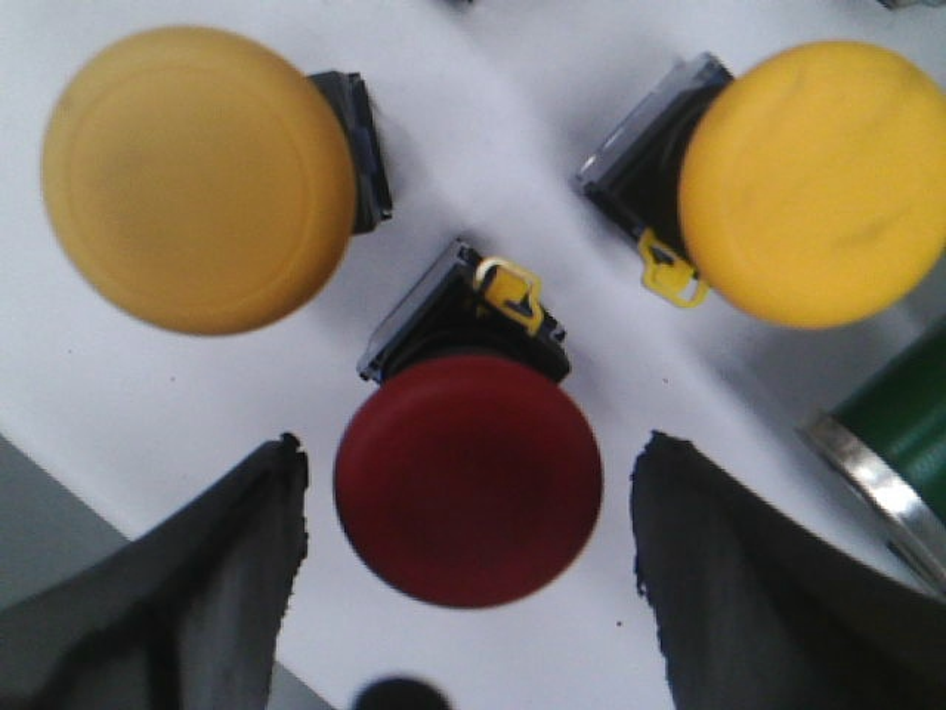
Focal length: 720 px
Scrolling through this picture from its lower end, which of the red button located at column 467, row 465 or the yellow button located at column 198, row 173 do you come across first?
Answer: The red button
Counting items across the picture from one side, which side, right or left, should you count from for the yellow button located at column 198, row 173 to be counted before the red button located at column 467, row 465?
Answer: Left
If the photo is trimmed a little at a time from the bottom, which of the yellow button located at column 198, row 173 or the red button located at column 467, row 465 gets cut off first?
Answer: The red button
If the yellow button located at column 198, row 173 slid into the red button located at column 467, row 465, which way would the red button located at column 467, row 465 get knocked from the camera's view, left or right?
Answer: Right
